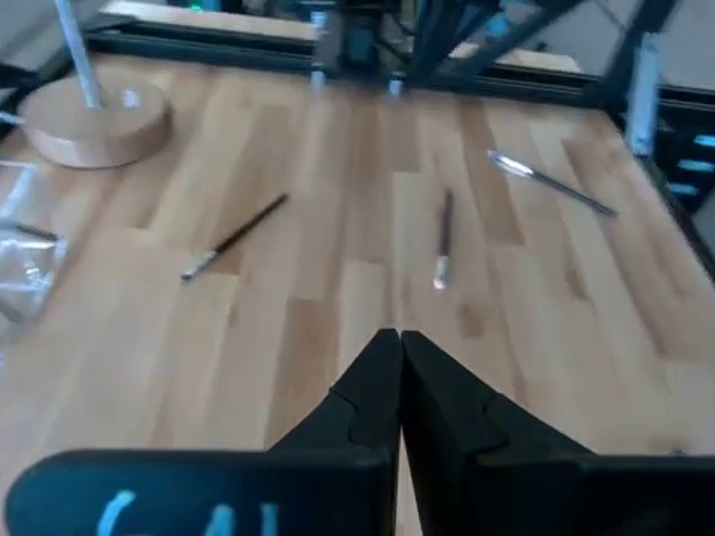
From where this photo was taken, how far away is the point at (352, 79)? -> 26.7 inches
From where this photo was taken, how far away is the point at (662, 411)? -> 14.2 inches
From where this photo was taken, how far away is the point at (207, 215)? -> 18.1 inches
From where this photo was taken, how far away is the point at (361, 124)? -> 23.7 inches
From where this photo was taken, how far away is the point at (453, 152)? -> 22.8 inches
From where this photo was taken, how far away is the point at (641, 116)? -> 25.1 inches
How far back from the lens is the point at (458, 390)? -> 2.9 inches
